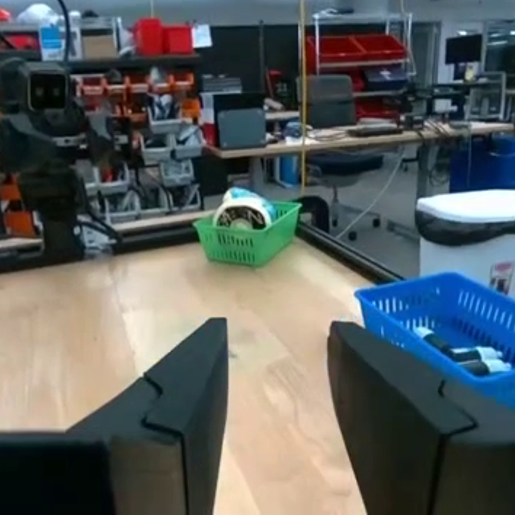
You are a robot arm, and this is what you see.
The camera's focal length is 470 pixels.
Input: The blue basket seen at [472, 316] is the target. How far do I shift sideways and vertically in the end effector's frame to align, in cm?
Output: 20.7cm right, 14.5cm down
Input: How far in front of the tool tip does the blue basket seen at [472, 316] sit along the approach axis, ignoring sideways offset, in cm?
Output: 28.2cm
